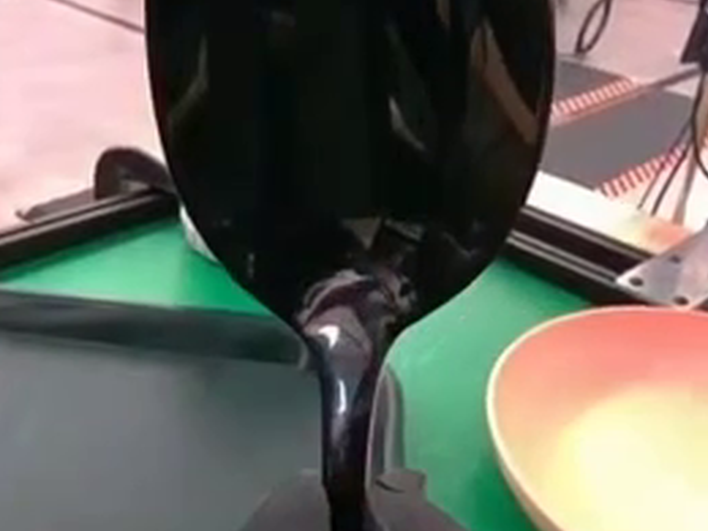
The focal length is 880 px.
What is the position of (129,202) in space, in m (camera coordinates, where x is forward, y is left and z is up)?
(0.645, 0.167, 0.046)

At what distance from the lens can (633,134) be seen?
3.605 m

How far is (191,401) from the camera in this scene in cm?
46.8

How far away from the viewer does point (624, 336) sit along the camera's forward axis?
0.527m

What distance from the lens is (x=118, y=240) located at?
2.043 ft

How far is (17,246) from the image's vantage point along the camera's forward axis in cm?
57.2

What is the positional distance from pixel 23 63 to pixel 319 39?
417.2 cm

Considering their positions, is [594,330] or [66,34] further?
[66,34]

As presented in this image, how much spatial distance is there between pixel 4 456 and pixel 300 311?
34.9 centimetres

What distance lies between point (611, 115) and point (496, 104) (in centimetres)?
385.3

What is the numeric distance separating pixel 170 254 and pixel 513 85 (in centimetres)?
52.3

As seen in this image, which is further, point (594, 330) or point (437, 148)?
point (594, 330)

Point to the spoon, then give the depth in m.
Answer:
(341,104), 0.116 m

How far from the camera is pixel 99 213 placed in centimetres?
62.4

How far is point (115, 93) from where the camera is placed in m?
3.699

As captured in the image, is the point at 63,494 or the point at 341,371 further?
the point at 63,494

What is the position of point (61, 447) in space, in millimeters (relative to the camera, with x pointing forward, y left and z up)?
(423, 147, -91)

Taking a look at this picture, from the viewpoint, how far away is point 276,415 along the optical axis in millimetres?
464
